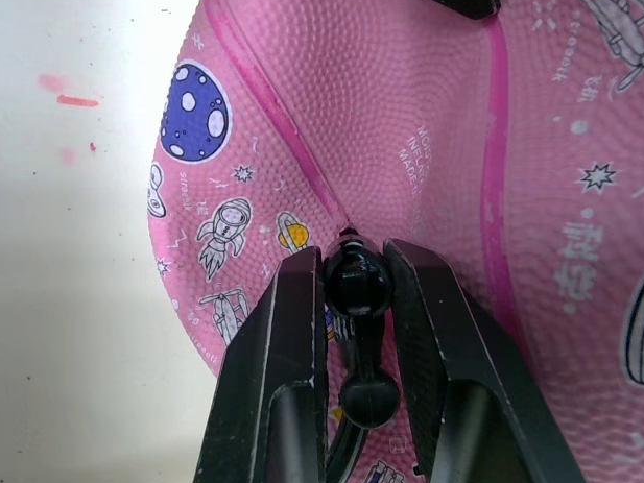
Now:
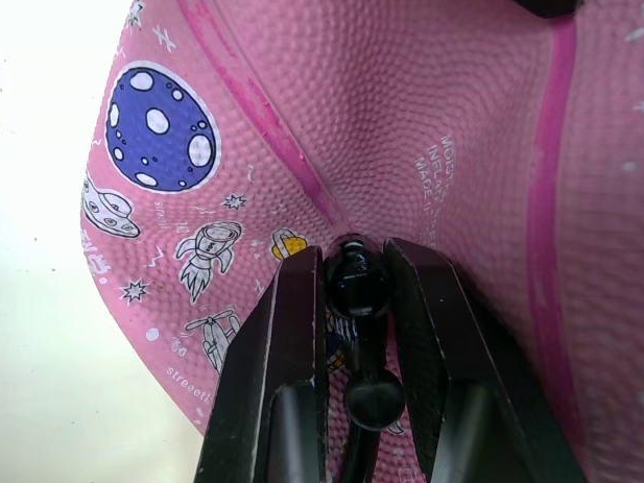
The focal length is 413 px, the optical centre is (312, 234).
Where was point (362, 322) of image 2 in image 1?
moved
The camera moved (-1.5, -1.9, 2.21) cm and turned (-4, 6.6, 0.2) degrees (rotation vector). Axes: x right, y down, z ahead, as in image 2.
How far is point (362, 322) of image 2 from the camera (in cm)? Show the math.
Same point in image 1: it moved, so can't triangulate
Depth ≈ 9.3 cm
